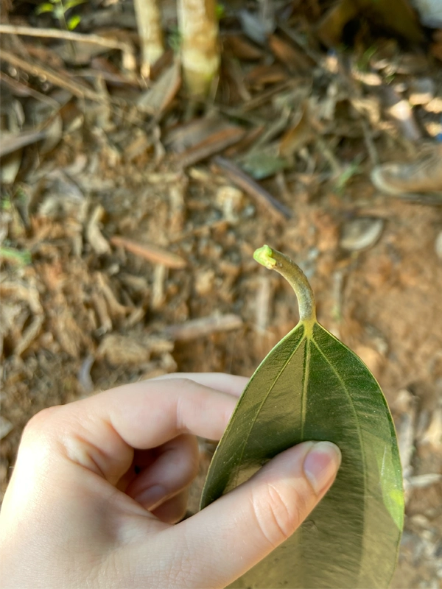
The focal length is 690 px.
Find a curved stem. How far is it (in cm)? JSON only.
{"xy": [291, 278], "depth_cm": 22.9}
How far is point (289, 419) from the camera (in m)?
0.26
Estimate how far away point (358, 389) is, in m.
0.25
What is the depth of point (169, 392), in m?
0.32
